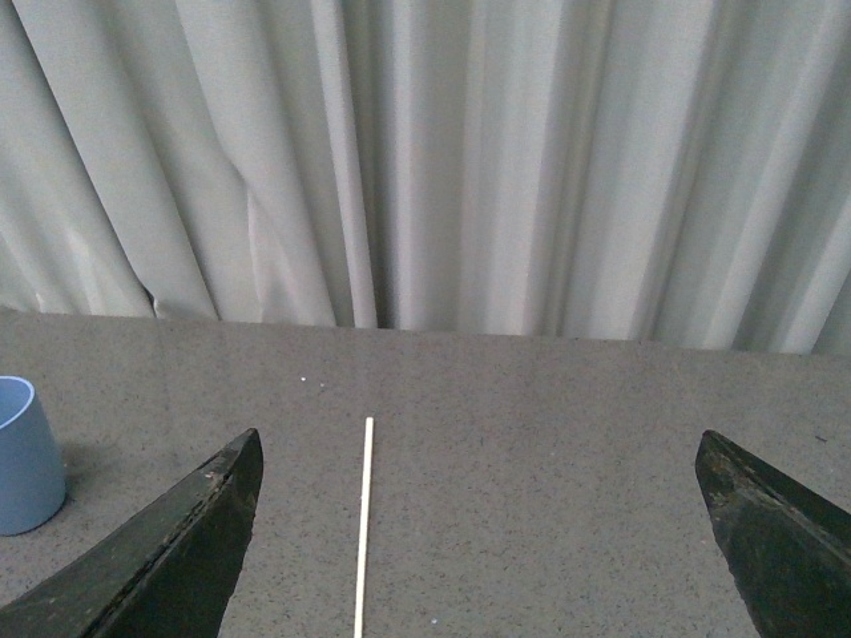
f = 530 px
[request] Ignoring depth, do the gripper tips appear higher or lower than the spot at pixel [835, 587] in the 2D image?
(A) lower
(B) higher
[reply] (B) higher
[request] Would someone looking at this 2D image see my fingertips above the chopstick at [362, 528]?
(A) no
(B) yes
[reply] (B) yes
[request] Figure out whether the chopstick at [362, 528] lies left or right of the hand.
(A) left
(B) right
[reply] (A) left
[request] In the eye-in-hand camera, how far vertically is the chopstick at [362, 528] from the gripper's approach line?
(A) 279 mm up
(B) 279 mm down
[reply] (B) 279 mm down
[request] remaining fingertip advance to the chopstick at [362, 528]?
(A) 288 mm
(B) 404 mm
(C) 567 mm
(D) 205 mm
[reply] (D) 205 mm
